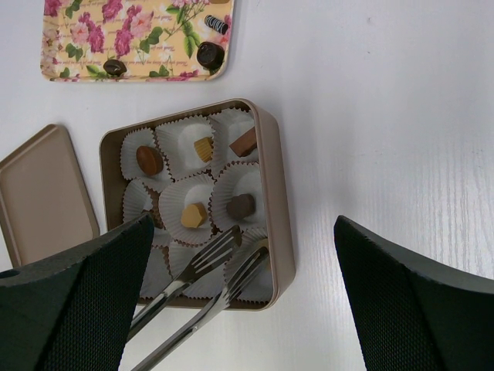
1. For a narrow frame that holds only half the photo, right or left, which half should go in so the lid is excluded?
right
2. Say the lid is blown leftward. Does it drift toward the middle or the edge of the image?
the edge
